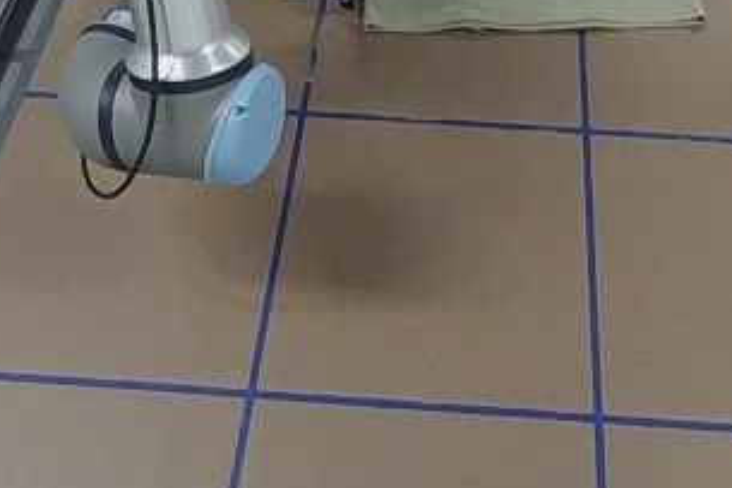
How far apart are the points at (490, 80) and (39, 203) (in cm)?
63.6
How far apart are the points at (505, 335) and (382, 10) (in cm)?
54.1
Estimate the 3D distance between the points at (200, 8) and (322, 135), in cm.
47.0
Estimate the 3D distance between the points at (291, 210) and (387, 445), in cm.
33.1
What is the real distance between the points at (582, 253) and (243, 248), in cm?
42.9
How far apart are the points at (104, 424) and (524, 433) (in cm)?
47.3
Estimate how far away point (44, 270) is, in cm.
110.9
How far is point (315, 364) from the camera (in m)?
1.04
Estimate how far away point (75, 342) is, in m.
1.05
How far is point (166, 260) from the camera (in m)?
1.12
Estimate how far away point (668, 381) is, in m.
1.03
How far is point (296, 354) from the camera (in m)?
1.05
